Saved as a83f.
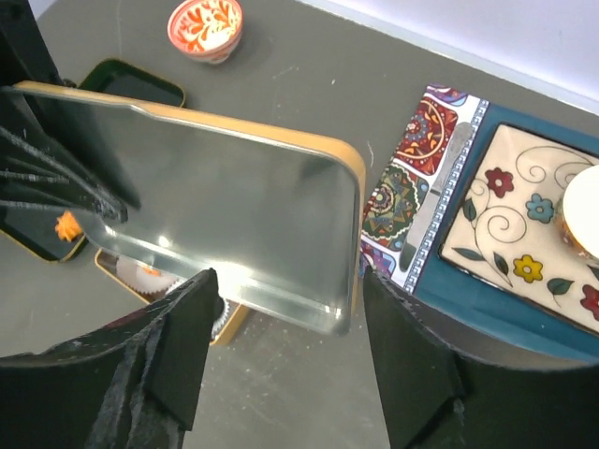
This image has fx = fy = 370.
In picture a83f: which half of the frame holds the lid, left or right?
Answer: Right
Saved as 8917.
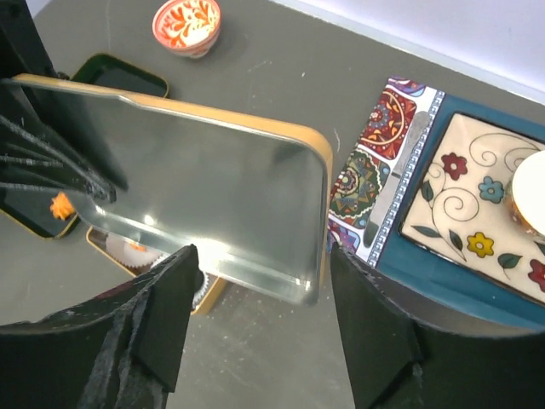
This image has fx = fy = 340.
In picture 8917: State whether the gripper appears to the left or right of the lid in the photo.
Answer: Left
